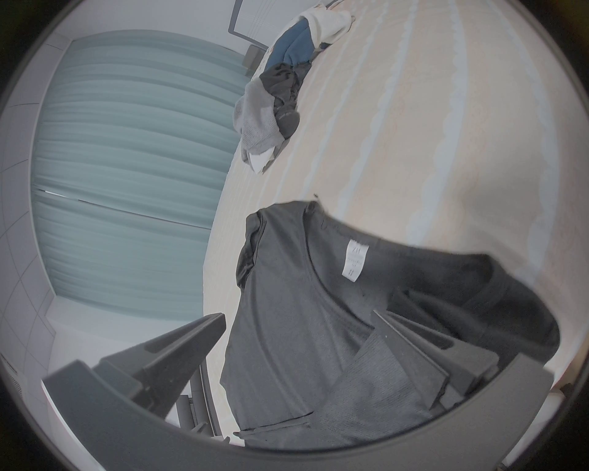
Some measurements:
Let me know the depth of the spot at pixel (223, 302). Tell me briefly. The depth at the spot at pixel (223, 302) is 19.5 in.
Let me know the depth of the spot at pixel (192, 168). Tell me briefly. The depth at the spot at pixel (192, 168) is 48.2 in.
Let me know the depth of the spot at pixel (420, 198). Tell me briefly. The depth at the spot at pixel (420, 198) is 3.8 in.
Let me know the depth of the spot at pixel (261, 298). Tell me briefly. The depth at the spot at pixel (261, 298) is 10.2 in.
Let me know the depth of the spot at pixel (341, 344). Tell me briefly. The depth at the spot at pixel (341, 344) is 4.6 in.
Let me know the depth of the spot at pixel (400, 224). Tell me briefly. The depth at the spot at pixel (400, 224) is 4.2 in.
